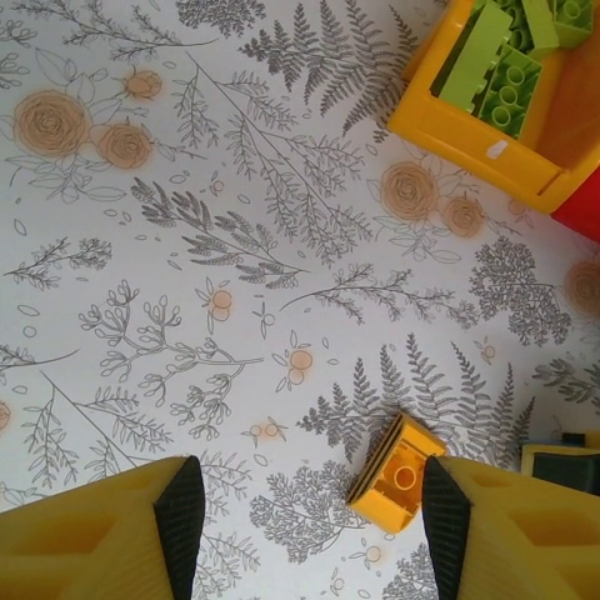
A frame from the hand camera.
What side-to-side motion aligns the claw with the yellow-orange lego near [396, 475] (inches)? For the yellow-orange lego near [396, 475]: 1.9 inches right.
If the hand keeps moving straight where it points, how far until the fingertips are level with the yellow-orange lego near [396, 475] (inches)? The yellow-orange lego near [396, 475] is 5.2 inches ahead.
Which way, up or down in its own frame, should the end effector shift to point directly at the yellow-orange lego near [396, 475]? You'd move down.
